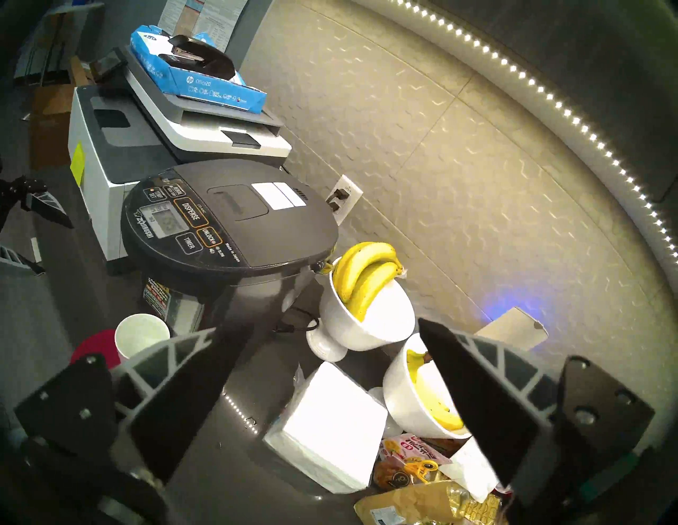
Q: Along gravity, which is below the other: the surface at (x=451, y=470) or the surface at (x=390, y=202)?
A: surface at (x=451, y=470)
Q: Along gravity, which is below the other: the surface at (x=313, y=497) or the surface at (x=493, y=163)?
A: surface at (x=313, y=497)
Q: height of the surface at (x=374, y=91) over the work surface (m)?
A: 0.504
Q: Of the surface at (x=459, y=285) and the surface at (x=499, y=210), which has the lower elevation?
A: surface at (x=459, y=285)
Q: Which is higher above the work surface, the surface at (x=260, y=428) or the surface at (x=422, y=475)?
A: surface at (x=422, y=475)
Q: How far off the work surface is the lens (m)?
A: 0.517
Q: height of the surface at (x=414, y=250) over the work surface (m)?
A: 0.284
